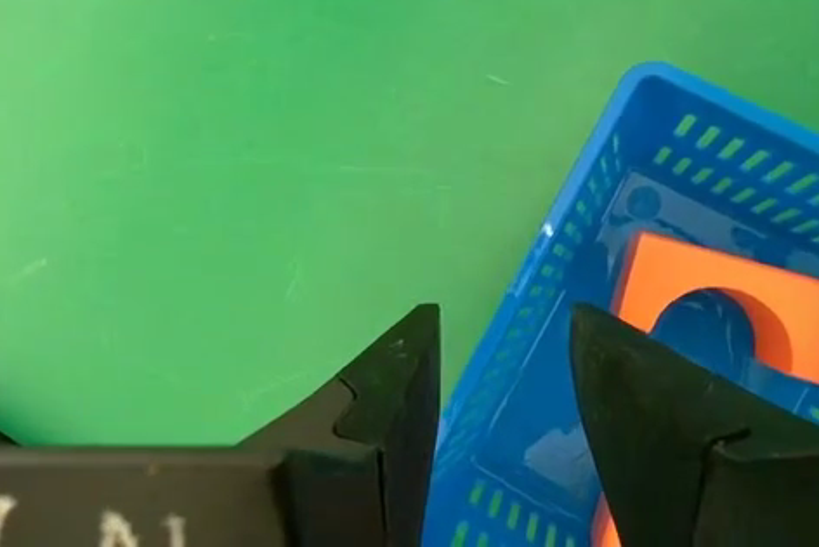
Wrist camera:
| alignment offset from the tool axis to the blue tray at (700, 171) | 6.6 centimeters to the right; 1.6 centimeters up. |
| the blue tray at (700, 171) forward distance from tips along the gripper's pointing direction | 7.7 centimeters. |
